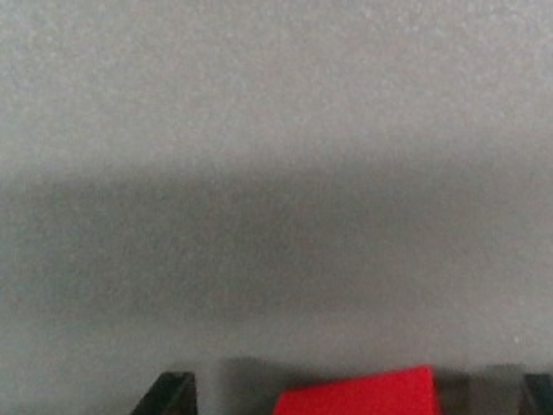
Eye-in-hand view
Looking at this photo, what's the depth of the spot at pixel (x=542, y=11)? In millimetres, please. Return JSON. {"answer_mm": 143}
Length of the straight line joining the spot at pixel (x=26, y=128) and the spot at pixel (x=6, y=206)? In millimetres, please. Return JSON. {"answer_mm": 19}
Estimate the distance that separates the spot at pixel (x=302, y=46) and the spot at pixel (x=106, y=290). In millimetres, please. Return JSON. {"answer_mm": 72}
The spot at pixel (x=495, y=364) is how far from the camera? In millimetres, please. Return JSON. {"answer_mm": 158}
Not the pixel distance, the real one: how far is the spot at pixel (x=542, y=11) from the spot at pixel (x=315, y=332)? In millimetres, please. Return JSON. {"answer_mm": 88}
